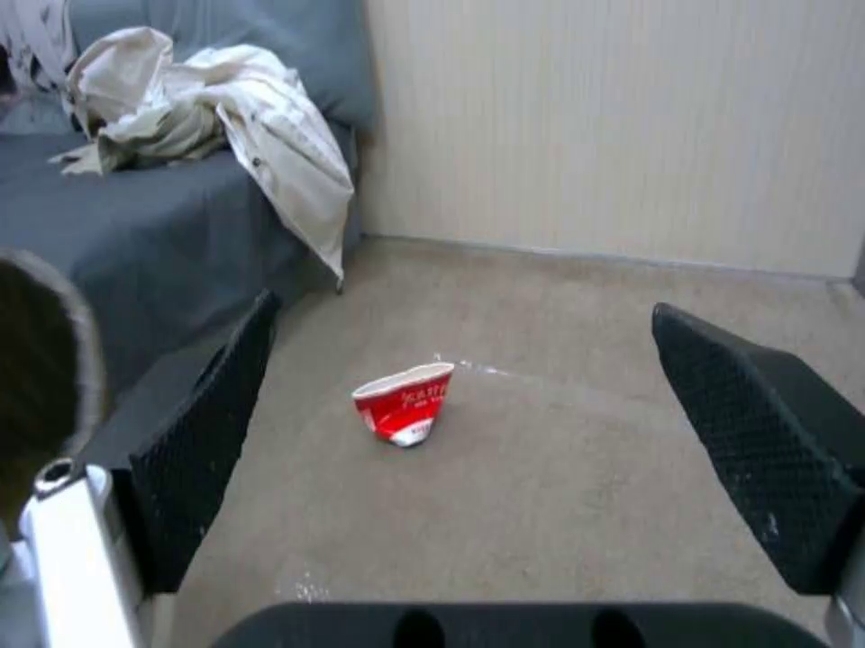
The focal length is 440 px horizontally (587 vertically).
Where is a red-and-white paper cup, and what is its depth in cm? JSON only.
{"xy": [397, 406], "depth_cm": 68.5}
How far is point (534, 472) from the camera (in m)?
0.624
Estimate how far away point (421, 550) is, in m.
0.551
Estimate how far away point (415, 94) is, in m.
1.109
